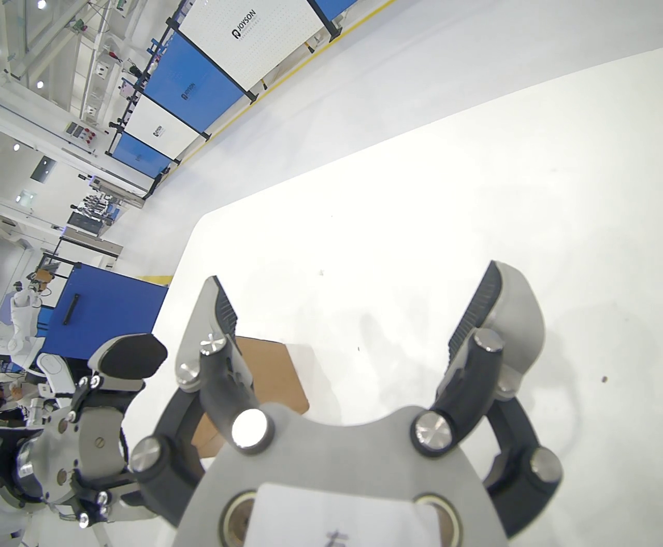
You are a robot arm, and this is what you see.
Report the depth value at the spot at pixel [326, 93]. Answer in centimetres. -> Approximately 199.1 cm.
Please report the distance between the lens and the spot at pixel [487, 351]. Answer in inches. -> The camera is 2.8 in from the spot at pixel [487, 351].
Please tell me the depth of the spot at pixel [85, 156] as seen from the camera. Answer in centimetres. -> About 387.8 cm from the camera.
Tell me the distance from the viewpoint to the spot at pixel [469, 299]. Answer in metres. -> Its depth is about 0.195 m.
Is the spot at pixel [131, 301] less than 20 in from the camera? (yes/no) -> no
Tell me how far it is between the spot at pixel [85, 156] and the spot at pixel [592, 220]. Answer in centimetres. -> approx 606.4 cm
